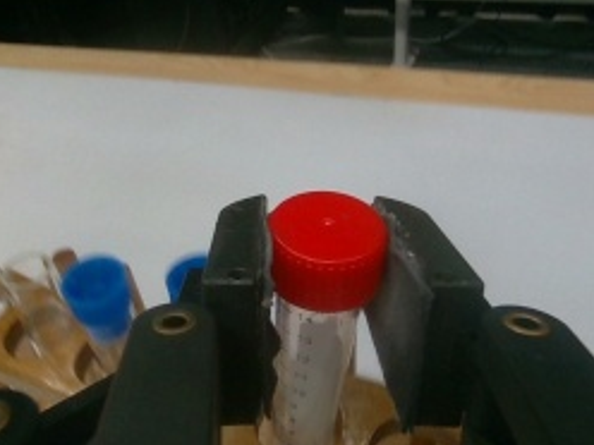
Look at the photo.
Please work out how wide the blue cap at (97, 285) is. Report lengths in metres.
About 0.015 metres.
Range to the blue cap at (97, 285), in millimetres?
About 131 millimetres.
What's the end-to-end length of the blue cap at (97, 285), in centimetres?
About 2.2 centimetres.
